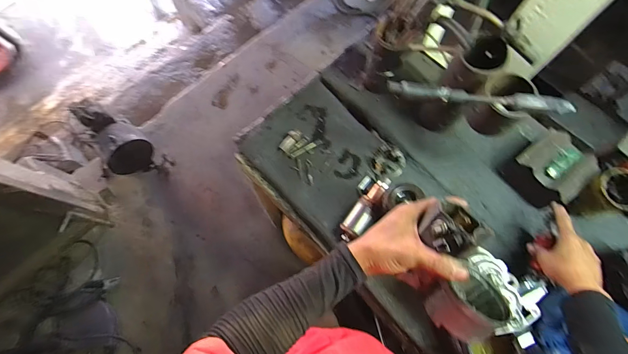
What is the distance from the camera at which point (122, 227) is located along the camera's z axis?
1.575m

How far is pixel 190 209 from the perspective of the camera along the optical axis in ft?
5.362

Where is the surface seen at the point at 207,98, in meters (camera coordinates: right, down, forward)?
(-0.624, -0.457, 1.836)

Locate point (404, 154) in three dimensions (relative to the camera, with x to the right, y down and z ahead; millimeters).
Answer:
(220, -55, 761)

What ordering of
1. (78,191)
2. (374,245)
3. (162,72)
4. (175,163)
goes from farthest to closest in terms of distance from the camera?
1. (162,72)
2. (175,163)
3. (78,191)
4. (374,245)

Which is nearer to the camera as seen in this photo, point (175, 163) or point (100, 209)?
point (100, 209)

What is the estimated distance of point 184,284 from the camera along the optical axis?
4.863 ft

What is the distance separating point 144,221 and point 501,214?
5.170 feet

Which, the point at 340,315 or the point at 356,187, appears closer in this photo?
the point at 356,187

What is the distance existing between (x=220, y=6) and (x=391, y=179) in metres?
2.345

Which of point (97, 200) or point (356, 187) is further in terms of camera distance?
point (97, 200)

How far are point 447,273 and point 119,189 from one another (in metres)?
1.728

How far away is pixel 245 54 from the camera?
1940 mm

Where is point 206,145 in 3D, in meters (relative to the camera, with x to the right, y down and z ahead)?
(-0.609, -0.175, 1.767)

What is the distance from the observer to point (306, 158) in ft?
2.501

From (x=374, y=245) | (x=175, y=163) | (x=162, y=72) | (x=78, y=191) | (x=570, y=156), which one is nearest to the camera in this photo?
(x=374, y=245)

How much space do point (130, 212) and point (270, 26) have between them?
1427 millimetres

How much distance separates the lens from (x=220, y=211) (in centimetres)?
162.5

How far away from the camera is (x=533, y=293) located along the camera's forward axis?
24.93 inches

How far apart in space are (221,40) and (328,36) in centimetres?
83.7

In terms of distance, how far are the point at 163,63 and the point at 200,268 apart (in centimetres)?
162.4

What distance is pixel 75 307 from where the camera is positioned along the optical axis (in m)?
1.404

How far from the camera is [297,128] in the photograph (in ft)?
2.525
